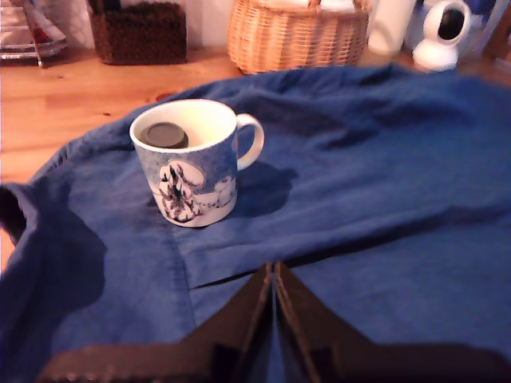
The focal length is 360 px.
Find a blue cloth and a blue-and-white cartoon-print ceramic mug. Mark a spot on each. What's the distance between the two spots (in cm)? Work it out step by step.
Blue cloth: at (382, 199), depth ≈ 36.0 cm
Blue-and-white cartoon-print ceramic mug: at (192, 163), depth ≈ 26.2 cm
Offset in the image plane ≈ 17.5 cm
Depth offset = 36.0 − 26.2 = 9.8 cm
Straight-line distance = √(offset in the image plane² + depth offset²) = √(17.5² + 9.8²) = 20.1 cm
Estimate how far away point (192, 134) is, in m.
0.32
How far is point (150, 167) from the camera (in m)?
0.27
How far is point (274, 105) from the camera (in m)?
0.41
